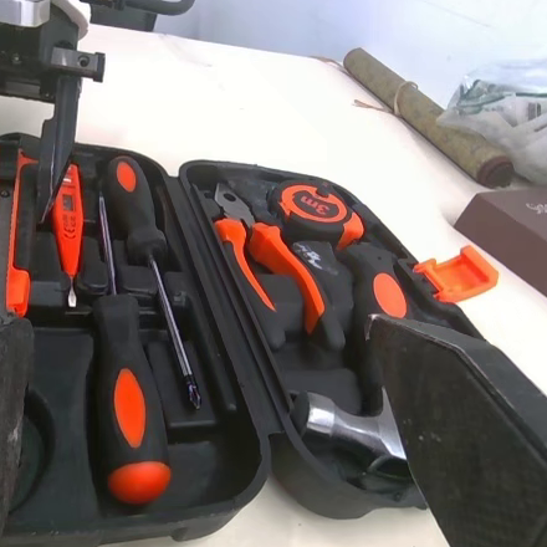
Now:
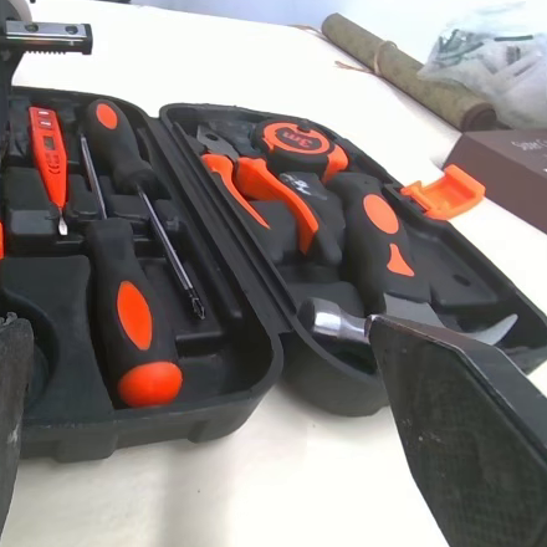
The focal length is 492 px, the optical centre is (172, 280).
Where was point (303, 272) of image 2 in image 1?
[308, 352]
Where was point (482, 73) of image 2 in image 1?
[502, 126]
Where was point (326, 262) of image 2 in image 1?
[329, 347]
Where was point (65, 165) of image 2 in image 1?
[80, 229]
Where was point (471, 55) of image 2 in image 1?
[492, 106]
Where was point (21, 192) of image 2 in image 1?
[36, 260]
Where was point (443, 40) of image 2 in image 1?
[464, 88]
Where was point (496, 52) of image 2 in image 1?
[517, 106]
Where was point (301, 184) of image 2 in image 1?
[313, 256]
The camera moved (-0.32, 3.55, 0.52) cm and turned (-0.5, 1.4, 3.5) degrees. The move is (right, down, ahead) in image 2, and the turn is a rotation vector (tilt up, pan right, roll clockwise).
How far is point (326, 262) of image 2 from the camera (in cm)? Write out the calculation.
Match in image 1: (329, 347)
Lens distortion: small
Corrected for the turn = (329, 347) rotated by (0.5, -1.4, -3.5) degrees = (319, 333)
Parallax in y = 333 − 262 = 71 px
Pixels from centre = 333 − 280 = 53 px
Depth = (focal length × move down − pixels from centre × move ahead) / parallax = (492 × 3.55 − 53 × 0.52) / 71 = (1746.6 − 27.56) / 71 = 1719.04 / 71 = 24.2 cm
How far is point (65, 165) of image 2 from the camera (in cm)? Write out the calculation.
Match in image 1: (80, 229)
Lens distortion: small
Corrected for the turn = (80, 229) rotated by (0.5, -1.4, -3.5) degrees = (64, 231)
Parallax in y = 231 − 165 = 66 px
Pixels from centre = 231 − 280 = -49 px
Depth = (focal length × move down − pixels from centre × move ahead) / parallax = (492 × 3.55 − (-49) × 0.52) / 66 = (1746.6 − (-25.48)) / 66 = 1772.08 / 66 = 26.8 cm
